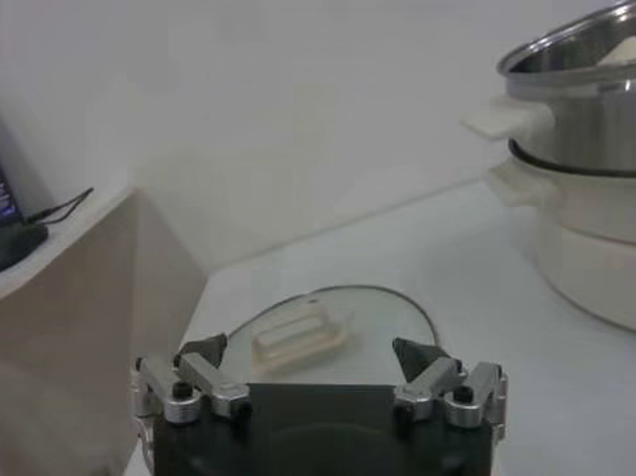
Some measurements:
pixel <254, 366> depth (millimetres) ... 458
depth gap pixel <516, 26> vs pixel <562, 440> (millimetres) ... 317
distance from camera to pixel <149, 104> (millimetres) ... 663
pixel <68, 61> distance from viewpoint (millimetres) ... 636
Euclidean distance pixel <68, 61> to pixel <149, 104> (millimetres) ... 136
